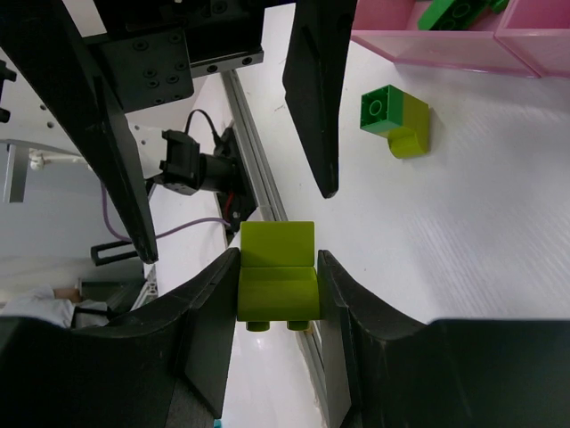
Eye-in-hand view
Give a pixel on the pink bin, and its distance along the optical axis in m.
(446, 51), 0.270 m
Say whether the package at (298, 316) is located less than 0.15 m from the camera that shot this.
I don't see the package anywhere in the frame.
